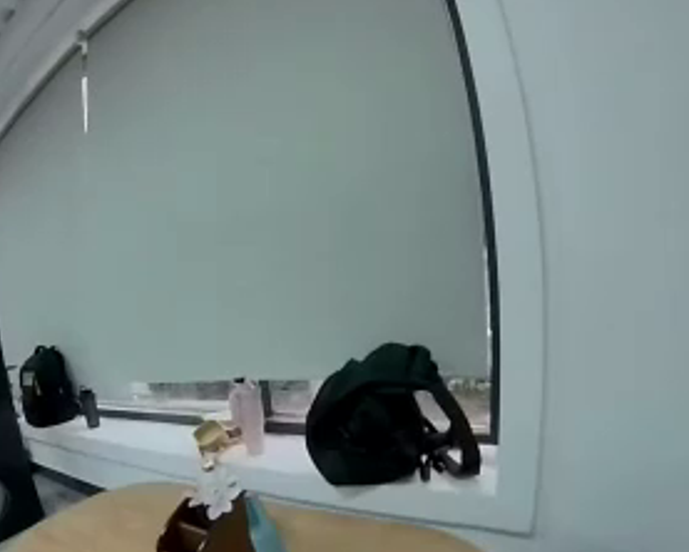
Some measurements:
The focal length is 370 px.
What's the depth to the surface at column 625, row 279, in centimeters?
69.3 cm
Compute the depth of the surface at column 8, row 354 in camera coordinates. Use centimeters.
223.1 cm
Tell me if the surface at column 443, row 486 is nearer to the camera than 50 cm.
No
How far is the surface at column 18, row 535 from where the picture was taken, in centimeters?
108.8 cm
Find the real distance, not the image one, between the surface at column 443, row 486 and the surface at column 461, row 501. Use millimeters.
61 mm
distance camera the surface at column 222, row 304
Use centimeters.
135.1 cm
